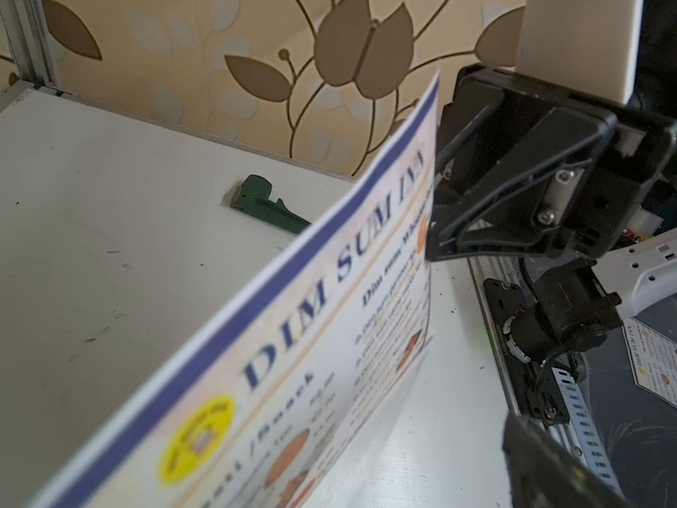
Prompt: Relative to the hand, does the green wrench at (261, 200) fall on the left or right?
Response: left

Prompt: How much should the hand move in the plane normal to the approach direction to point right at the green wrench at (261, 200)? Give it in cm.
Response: 9.8 to the left, then 9.2 down

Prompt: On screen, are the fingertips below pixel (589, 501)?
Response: no

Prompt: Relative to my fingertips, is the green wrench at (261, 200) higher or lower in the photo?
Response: higher

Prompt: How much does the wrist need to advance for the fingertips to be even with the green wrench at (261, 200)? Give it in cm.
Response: 39.4

